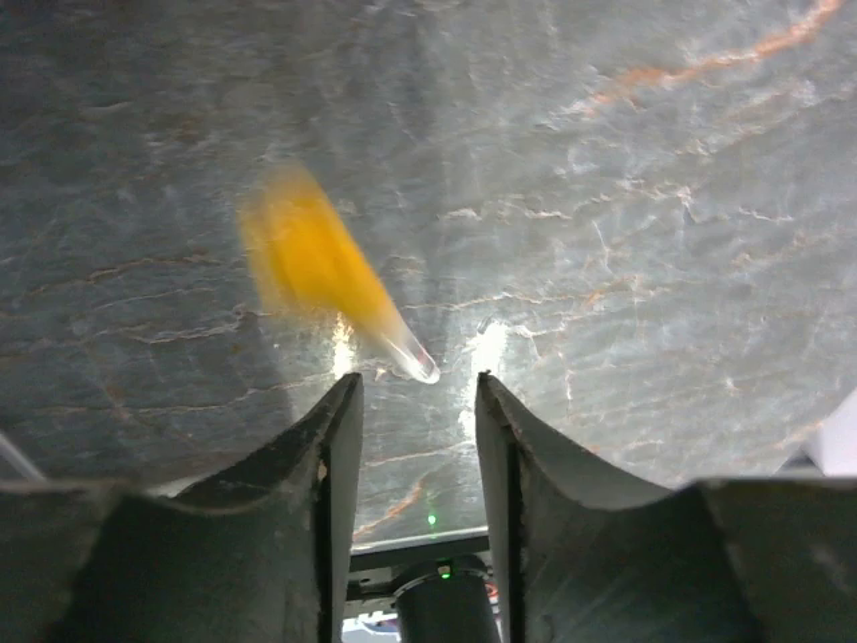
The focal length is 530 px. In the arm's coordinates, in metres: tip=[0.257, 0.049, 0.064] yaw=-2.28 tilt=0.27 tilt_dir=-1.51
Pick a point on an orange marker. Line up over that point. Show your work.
Orange marker: at (308, 264)
Spot straight below the gripper: (387, 275)
Offset right in the image ≈ -0.028 m
Offset up in the image ≈ 0.009 m
Image right, in the arm's axes = (cos(yaw), sin(yaw)) = (cos(-2.28), sin(-2.28)) = (-0.651, -0.759)
Image up, in the arm's axes = (-sin(yaw), cos(yaw)) = (0.759, -0.651)
Move = offset right · image right + offset up · image up = -0.028 · (-0.651, -0.759) + 0.009 · (0.759, -0.651) = (0.025, 0.015) m
Goal = tip + move = (0.257, 0.049) + (0.025, 0.015) = (0.282, 0.064) m
Distance to move = √(0.025² + 0.015²) = 0.029 m
Lined up already (within 0.02 m)? 0.029 ≥ 0.02, so no
